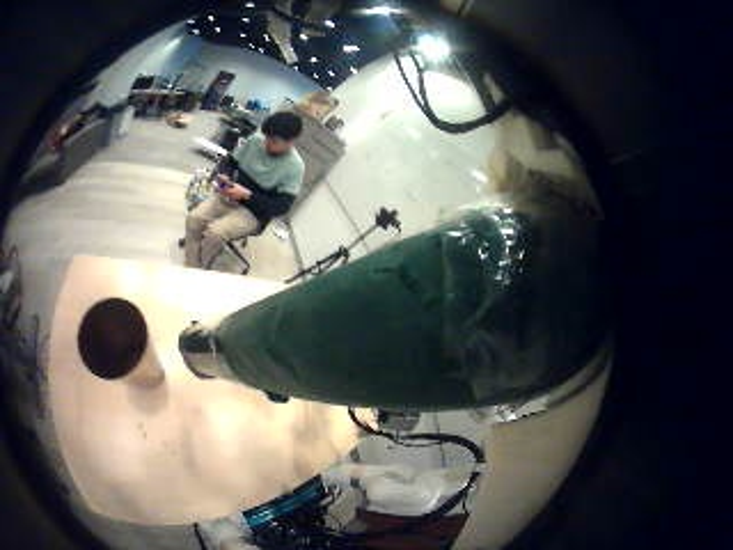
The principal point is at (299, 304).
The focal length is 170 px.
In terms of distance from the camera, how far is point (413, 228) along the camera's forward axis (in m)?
1.098

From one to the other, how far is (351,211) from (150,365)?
1844 mm

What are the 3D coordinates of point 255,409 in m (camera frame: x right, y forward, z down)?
(-0.136, 0.443, 0.305)

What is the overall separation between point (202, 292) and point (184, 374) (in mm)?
264

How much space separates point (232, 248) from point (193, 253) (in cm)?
50.1

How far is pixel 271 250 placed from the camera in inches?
76.38

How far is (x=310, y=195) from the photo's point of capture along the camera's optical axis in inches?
81.23

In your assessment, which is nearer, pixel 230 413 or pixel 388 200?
pixel 230 413

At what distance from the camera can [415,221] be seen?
42.53 inches

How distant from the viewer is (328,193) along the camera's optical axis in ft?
5.930

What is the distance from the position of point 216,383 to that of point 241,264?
53.70 inches

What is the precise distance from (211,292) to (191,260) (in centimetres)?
66.4

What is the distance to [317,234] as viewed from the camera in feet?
6.238

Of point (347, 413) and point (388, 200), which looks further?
point (388, 200)

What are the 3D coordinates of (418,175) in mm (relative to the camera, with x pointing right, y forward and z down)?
(958, 1012, -1073)

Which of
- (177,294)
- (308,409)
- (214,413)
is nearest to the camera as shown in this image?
(214,413)

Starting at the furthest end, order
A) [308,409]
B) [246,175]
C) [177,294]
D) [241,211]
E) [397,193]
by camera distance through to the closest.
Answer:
1. [397,193]
2. [241,211]
3. [246,175]
4. [308,409]
5. [177,294]

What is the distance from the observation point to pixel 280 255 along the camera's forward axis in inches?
78.92

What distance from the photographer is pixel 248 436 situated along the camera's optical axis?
1.276 ft

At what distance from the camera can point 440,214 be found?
924mm

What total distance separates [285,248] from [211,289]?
1.743 m

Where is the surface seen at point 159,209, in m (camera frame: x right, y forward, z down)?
(-1.357, 1.182, -0.908)

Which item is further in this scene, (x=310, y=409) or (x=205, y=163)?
(x=205, y=163)
